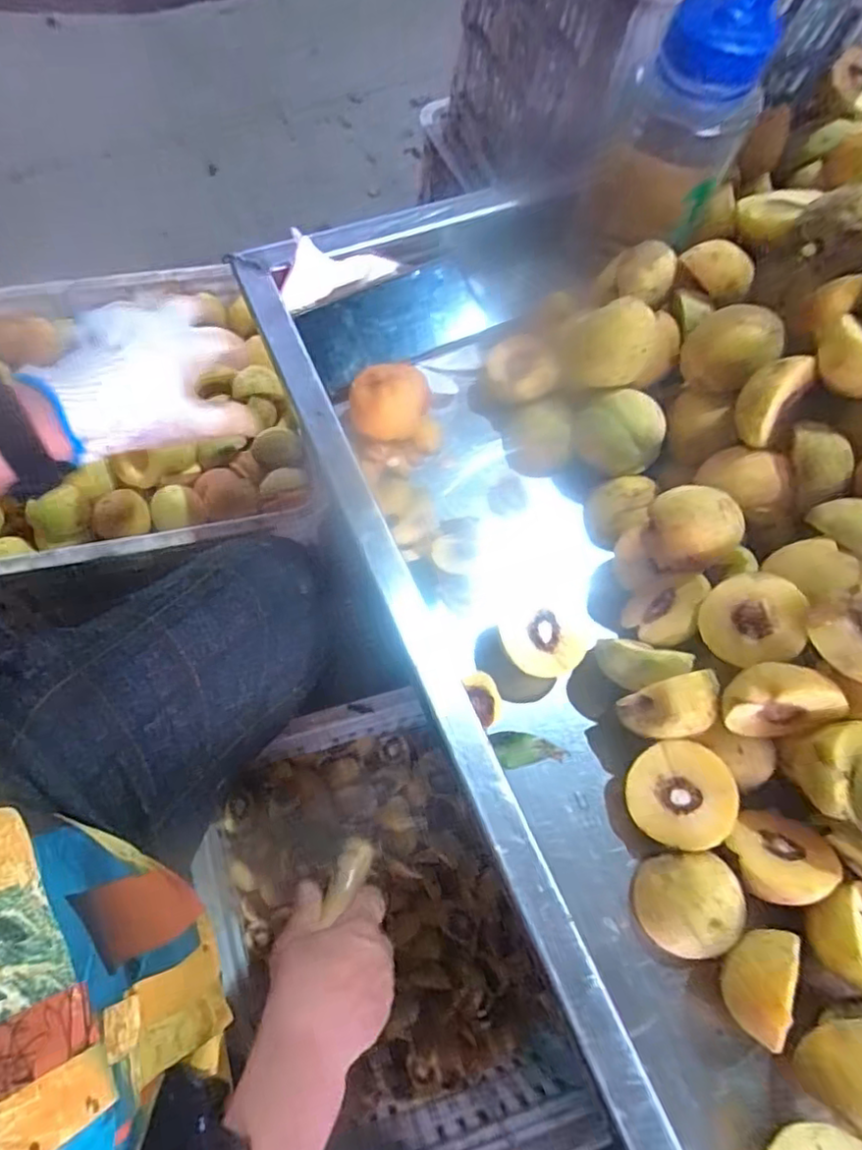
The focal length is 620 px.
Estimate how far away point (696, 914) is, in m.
0.351
